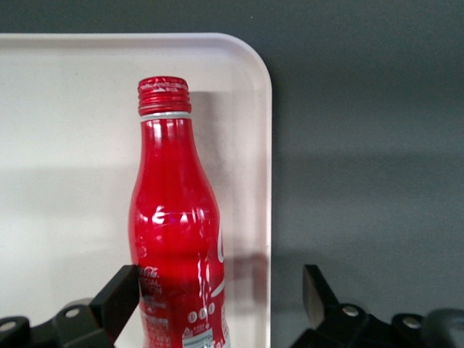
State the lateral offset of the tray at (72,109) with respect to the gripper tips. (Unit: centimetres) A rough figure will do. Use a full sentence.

Lining my fingers up with the tray at (72,109) takes a sideways move of 10 centimetres to the left.

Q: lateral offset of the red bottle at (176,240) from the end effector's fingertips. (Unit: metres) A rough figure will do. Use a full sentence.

The lateral offset of the red bottle at (176,240) from the gripper fingertips is 0.02 metres to the left.

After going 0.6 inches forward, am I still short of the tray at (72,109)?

yes

